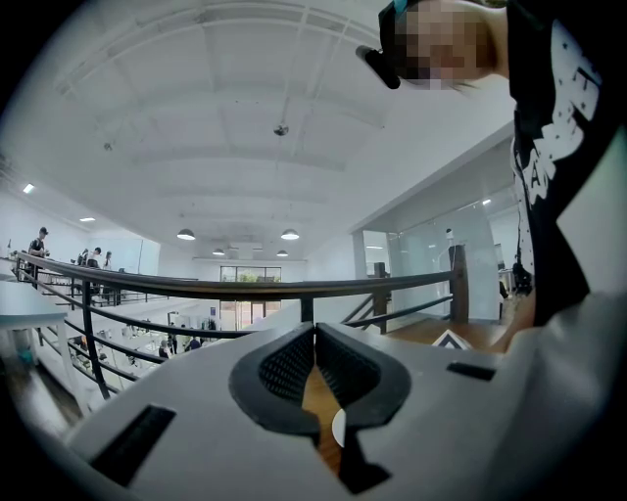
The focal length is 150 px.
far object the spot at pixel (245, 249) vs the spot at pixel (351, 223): The spot at pixel (245, 249)
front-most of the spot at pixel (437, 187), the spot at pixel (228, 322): The spot at pixel (437, 187)
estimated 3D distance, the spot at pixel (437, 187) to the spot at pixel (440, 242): 1.66 meters
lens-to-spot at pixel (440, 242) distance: 3.08 meters
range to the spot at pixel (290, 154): 3.05 meters
